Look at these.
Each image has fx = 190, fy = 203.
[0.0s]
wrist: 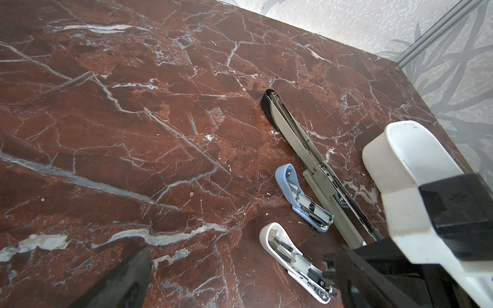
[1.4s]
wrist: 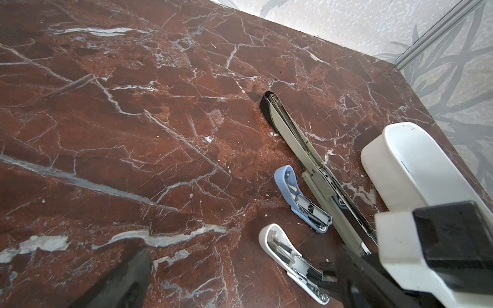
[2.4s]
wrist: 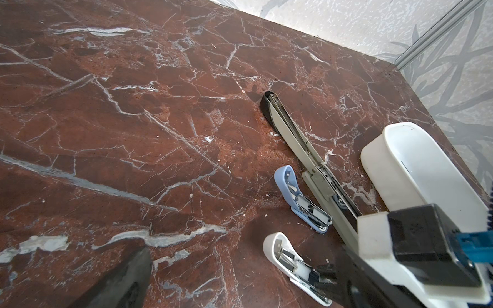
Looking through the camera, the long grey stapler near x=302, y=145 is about 29.4 cm away.
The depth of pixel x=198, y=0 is 41.2 cm.
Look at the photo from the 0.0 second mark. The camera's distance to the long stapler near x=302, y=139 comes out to 29.1 cm.
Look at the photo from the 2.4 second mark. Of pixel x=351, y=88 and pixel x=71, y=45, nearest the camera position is pixel x=71, y=45.
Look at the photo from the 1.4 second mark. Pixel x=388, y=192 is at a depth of 32.3 cm.
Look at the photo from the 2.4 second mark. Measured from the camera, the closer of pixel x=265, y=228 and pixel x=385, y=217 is pixel x=385, y=217.
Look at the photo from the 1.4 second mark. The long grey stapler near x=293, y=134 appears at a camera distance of 29.5 cm.
